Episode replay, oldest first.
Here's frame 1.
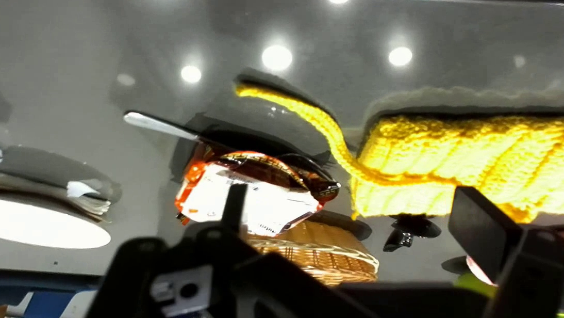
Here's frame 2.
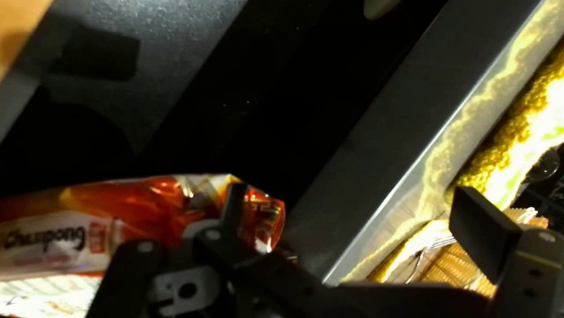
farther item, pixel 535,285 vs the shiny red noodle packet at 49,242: the shiny red noodle packet at 49,242
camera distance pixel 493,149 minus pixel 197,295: 156mm
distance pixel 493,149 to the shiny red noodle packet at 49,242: 272mm
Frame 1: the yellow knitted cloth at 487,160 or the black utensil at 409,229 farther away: the black utensil
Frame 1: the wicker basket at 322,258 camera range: 475mm
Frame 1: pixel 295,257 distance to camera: 464mm
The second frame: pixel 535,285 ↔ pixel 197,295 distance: 89mm
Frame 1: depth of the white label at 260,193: 336mm
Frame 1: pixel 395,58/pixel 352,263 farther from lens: pixel 352,263
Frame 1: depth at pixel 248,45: 238mm
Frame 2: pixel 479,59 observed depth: 191mm
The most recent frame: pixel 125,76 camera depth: 200mm
